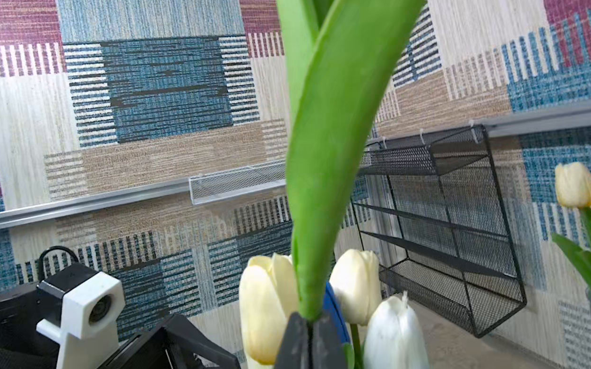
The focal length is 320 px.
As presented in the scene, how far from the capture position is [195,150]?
0.775 m

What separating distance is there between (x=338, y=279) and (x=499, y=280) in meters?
0.526

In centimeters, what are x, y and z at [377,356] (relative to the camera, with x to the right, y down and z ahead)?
(4.4, 8.5, 17.8)

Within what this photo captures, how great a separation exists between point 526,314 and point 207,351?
57.8 centimetres

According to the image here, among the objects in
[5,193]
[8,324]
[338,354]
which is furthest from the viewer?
[5,193]

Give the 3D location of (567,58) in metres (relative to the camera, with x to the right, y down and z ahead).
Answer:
(0.381, -0.165, 0.415)

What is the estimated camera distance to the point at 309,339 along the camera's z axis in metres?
0.086

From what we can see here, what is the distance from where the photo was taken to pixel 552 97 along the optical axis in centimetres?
44.7

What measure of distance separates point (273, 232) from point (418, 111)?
45.3cm

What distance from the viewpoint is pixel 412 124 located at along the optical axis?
0.738 m

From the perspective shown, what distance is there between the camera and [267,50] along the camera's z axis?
819mm

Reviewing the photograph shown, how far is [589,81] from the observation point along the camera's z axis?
401 mm

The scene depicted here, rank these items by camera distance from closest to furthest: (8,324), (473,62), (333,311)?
(333,311) < (8,324) < (473,62)

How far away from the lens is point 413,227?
79.8cm

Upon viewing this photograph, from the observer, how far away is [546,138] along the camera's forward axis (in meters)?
0.475

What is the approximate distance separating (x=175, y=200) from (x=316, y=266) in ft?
2.418

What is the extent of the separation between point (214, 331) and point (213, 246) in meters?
0.184

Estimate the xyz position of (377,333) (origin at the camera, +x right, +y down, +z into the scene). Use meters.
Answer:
(0.045, 0.075, 0.181)

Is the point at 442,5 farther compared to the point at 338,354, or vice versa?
the point at 442,5

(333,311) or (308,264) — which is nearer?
(308,264)

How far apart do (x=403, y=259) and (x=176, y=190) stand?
59.0 cm

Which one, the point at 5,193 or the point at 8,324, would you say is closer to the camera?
the point at 8,324

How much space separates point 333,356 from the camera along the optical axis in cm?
7.8
